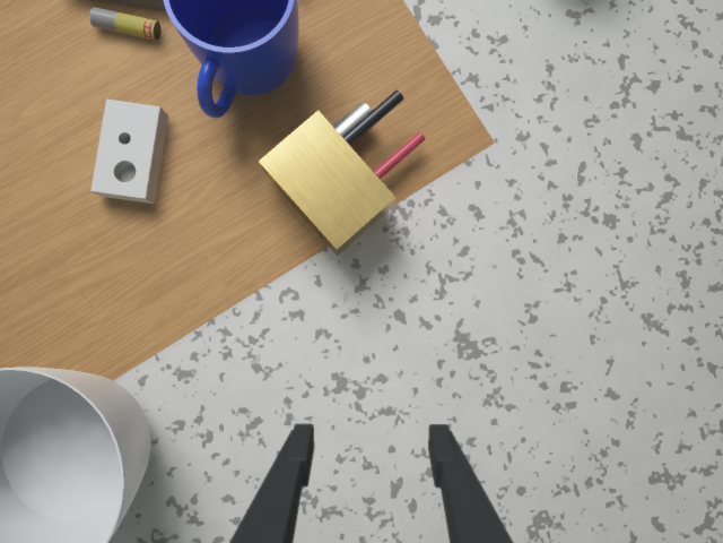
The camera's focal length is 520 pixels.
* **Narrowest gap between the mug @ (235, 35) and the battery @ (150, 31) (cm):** 3.6
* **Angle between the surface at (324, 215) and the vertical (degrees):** 90
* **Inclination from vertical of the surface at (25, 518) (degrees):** 12
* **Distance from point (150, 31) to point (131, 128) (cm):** 7.9
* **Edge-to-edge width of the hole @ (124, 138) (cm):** 0.9
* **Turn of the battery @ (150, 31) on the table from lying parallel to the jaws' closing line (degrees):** 12
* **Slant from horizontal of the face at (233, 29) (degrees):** 0
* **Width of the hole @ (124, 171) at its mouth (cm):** 1.6
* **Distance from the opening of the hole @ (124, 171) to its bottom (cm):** 1.3
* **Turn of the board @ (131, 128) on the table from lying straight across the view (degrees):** 82
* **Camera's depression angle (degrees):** 86
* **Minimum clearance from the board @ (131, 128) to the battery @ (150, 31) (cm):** 5.6
